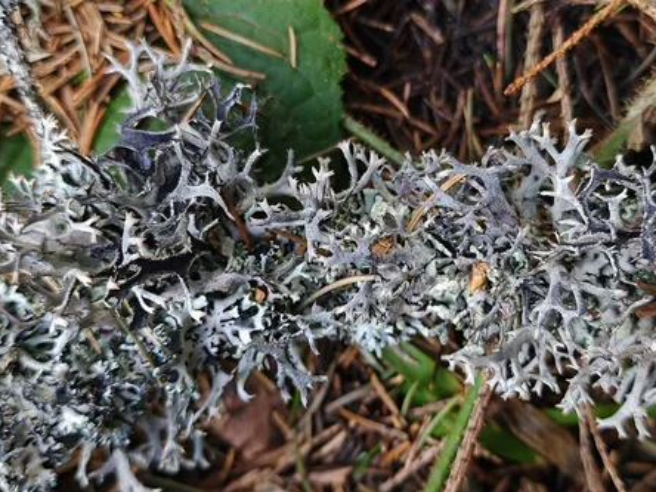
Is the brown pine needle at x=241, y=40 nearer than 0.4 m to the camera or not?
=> yes
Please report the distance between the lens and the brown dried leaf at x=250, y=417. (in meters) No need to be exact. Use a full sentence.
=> The distance between the lens and the brown dried leaf at x=250, y=417 is 0.23 m.
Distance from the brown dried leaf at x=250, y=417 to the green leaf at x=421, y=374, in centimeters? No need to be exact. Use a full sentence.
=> The green leaf at x=421, y=374 and the brown dried leaf at x=250, y=417 sit about 4 cm from each other.
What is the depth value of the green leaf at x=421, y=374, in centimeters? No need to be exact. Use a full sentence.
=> Seen from the camera, the green leaf at x=421, y=374 lies at a depth of 23 cm.
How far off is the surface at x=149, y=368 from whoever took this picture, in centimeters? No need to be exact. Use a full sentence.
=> Looking through the camera, the surface at x=149, y=368 is about 20 cm away.
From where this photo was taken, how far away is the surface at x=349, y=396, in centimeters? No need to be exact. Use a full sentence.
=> The camera is separated from the surface at x=349, y=396 by 23 cm.
